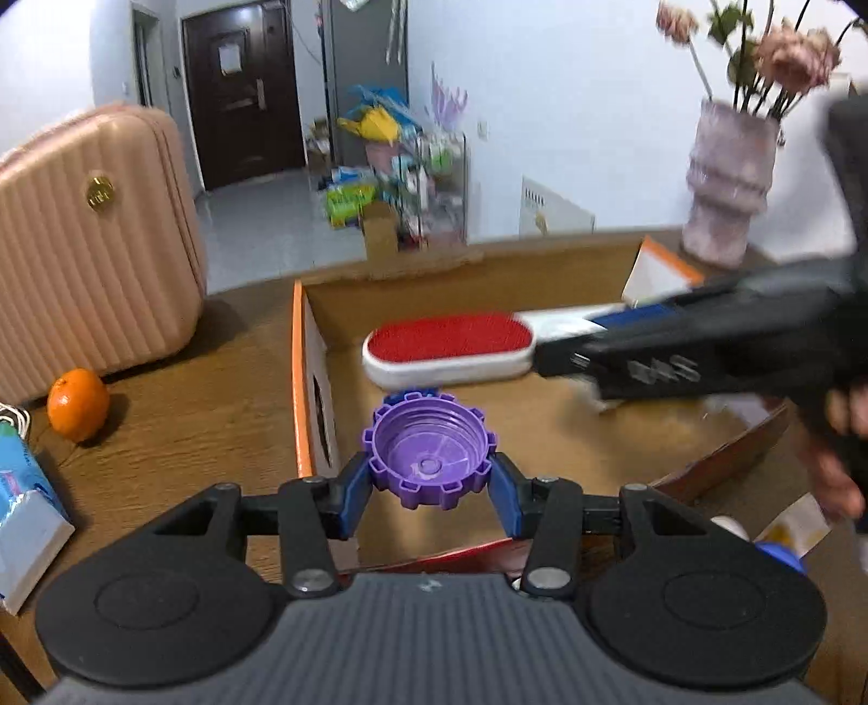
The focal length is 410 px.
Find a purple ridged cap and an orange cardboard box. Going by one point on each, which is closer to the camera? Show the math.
Purple ridged cap: pixel (428, 454), depth ≈ 14.8 cm
Orange cardboard box: pixel (301, 379), depth ≈ 20.6 cm
Compare the depths: 14.8 < 20.6
Answer: purple ridged cap
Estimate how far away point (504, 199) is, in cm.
155.8
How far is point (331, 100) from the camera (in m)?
2.28
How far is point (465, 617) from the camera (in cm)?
5.0
